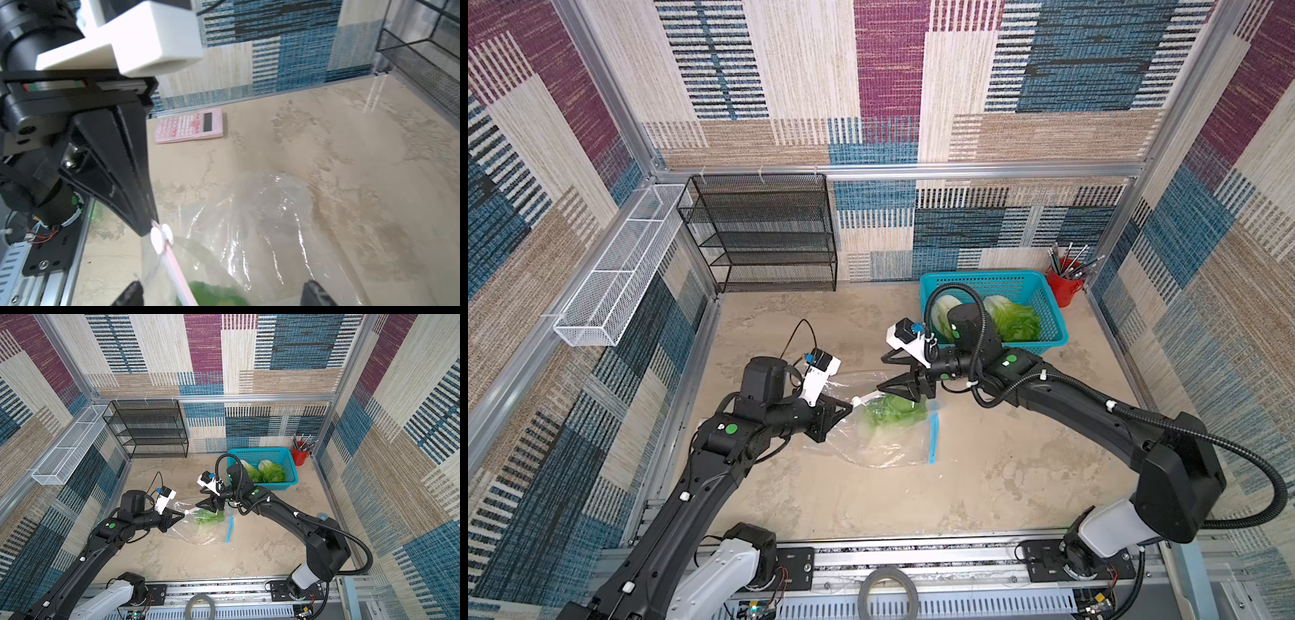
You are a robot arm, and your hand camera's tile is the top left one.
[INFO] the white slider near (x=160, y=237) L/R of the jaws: left
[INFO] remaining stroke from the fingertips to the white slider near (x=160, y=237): 54 millimeters
